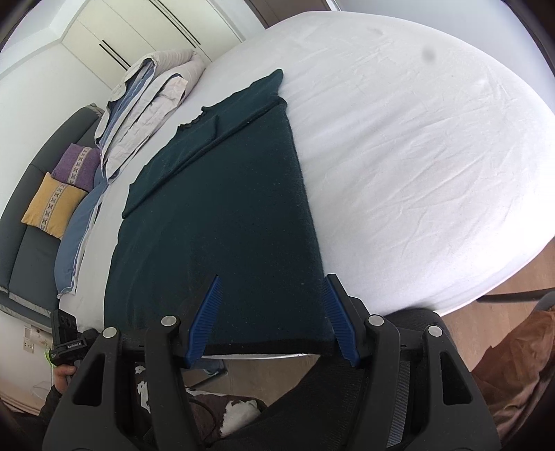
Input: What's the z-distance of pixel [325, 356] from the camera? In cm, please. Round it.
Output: 13
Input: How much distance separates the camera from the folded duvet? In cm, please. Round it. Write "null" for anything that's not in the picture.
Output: 78
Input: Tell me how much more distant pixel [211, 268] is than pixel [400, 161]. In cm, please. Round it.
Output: 6
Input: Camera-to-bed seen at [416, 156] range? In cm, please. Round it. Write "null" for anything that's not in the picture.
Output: 15
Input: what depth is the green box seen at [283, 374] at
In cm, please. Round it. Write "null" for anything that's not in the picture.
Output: null
